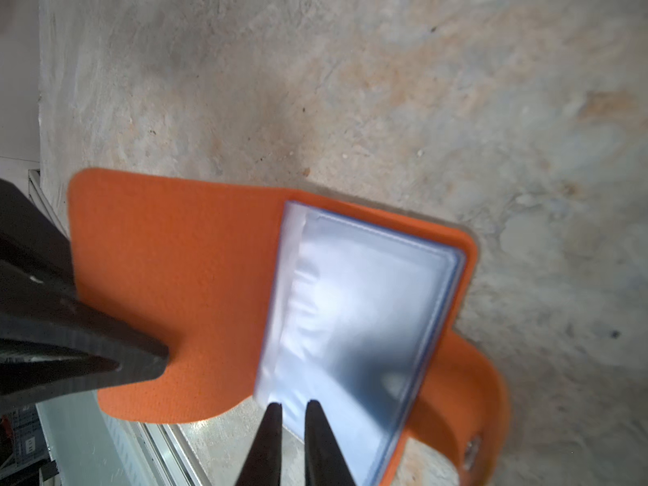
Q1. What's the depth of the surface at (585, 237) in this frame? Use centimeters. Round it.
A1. 8 centimetres

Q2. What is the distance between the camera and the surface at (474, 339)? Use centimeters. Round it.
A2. 9 centimetres

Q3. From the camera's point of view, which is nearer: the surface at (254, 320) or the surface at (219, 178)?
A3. the surface at (254, 320)

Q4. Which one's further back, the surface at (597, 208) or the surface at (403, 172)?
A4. the surface at (403, 172)

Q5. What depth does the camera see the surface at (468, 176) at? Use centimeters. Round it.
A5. 9 centimetres

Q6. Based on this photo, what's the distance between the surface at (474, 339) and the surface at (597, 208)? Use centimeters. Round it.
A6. 4 centimetres

